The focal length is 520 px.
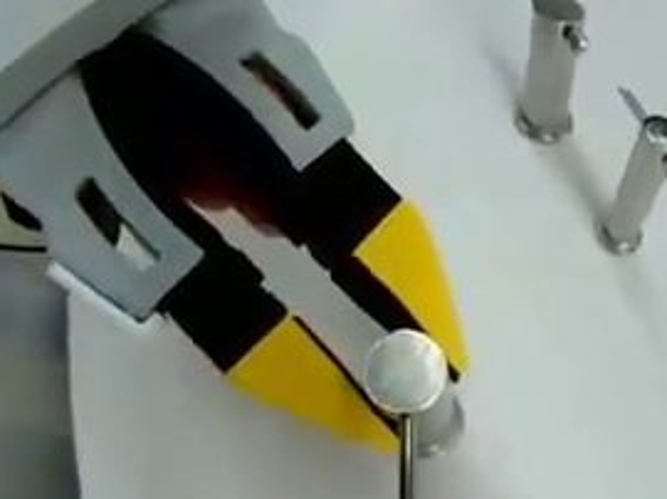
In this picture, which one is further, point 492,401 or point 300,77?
point 492,401

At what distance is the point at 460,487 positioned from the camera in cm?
15.1

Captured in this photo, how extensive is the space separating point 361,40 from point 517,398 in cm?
20.1

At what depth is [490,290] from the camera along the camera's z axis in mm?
182

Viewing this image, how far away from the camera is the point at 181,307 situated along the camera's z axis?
0.116 m

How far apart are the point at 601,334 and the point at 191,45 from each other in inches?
6.17

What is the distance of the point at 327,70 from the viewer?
0.261 m

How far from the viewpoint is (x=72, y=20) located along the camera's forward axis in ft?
0.277

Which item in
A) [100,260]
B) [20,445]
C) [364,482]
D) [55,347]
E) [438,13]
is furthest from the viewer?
[438,13]

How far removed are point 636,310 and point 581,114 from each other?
96 millimetres

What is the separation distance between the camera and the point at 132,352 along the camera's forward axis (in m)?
0.206

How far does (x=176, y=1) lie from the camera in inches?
4.35

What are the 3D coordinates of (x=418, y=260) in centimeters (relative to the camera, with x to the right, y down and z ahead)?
(2.2, 0.3, 13.2)

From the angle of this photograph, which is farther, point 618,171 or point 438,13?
point 438,13

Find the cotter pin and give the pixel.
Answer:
(403, 473)

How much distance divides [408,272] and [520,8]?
209mm

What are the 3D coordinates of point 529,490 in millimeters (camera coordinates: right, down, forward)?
(61, 76, 145)

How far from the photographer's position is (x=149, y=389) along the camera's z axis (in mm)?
195
